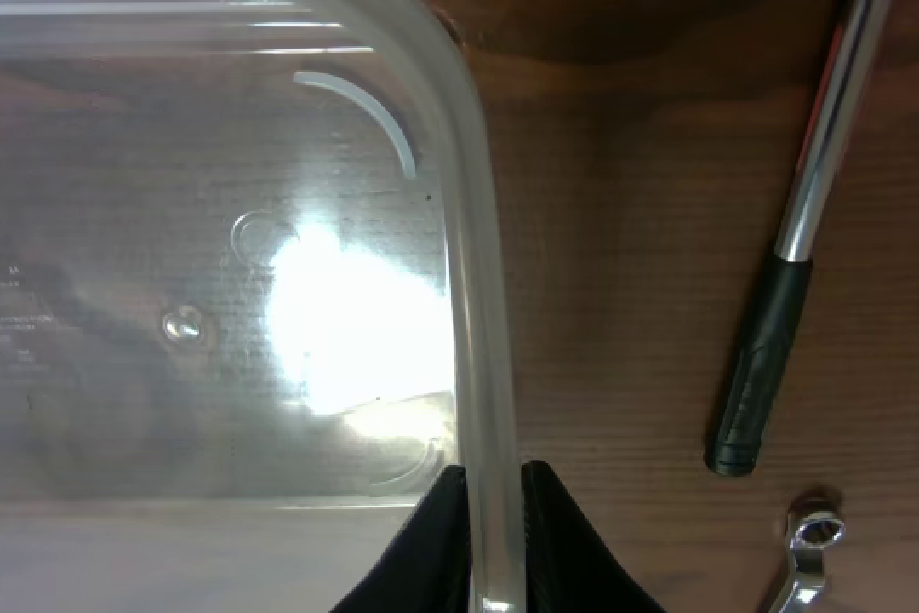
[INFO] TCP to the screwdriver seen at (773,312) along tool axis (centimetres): 7.4
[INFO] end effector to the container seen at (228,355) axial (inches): 3.2
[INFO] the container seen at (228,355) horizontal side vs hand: left
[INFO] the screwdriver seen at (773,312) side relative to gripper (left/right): right
